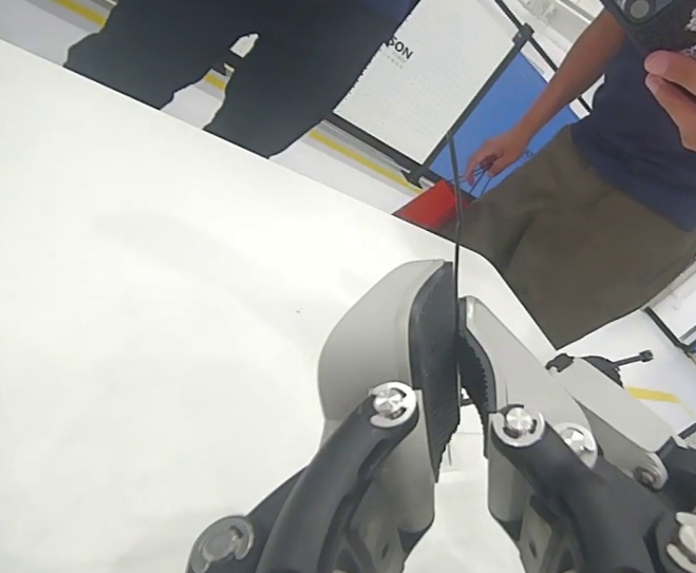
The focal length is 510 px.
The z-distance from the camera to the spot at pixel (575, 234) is 68.5cm.
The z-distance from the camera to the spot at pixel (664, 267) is 64.8cm.
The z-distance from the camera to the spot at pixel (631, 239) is 64.2cm.
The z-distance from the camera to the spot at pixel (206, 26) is 74.0cm.
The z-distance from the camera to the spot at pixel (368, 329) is 10.8cm.
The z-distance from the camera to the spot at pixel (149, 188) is 36.0cm.
